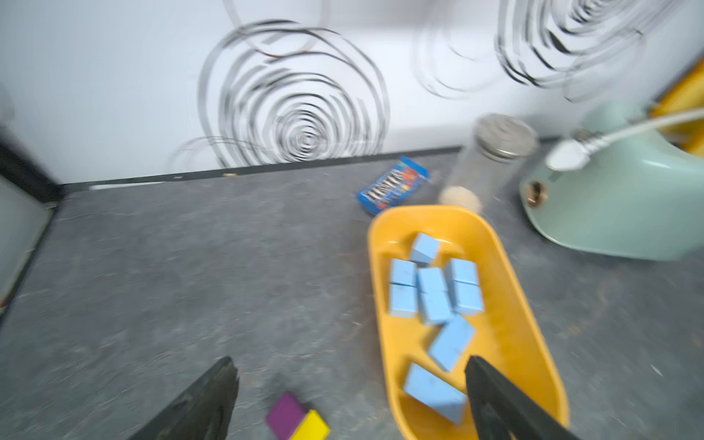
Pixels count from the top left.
The width of the blue candy packet at (392, 185) is 2 in.
Along the camera's viewing axis, the blue building blocks at (435, 301) is 12 in out.
The vector from the grey table at (190, 286) to the blue candy packet at (392, 185) has a length of 13 in.
The distance from the purple block at (286, 414) to the mint-green toaster at (616, 205) is 17 in.
